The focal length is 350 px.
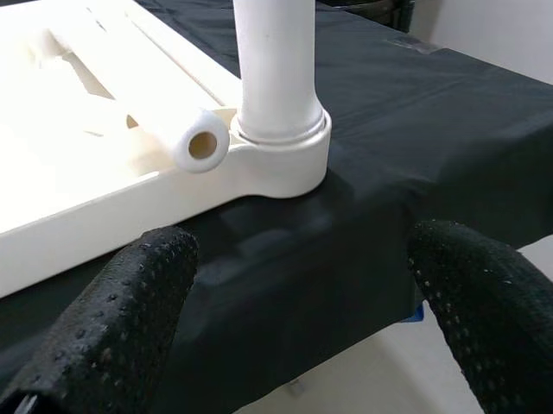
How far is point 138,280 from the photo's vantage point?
0.068 m

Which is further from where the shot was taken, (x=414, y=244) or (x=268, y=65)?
(x=268, y=65)

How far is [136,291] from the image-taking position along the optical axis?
0.217 ft

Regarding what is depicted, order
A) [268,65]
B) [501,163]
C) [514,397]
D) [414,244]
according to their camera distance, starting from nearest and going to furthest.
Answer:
1. [514,397]
2. [414,244]
3. [268,65]
4. [501,163]

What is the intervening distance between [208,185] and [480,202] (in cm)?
18.5

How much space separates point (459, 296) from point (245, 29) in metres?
0.159

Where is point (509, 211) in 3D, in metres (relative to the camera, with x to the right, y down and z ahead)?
(0.173, 0.006, 0.253)

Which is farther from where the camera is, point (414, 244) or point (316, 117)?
point (316, 117)

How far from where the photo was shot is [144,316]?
0.066m

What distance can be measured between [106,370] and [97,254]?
0.157m

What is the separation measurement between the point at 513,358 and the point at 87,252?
0.196m

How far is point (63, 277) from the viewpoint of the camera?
0.612 feet

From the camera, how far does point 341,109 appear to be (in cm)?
29.0

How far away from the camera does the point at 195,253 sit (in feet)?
0.318

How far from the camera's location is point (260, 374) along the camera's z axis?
0.677 feet

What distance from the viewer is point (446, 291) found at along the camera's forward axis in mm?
83

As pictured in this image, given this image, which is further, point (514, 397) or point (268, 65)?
point (268, 65)

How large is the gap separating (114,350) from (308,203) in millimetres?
162

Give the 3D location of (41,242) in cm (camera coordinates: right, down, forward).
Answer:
(-12.1, 2.1, 17.8)

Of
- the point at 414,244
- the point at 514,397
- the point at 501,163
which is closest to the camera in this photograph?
the point at 514,397

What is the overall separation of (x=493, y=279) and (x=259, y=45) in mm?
155

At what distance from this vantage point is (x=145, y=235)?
0.085 m

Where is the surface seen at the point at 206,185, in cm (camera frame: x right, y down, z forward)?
(-4.2, -1.1, 20.8)
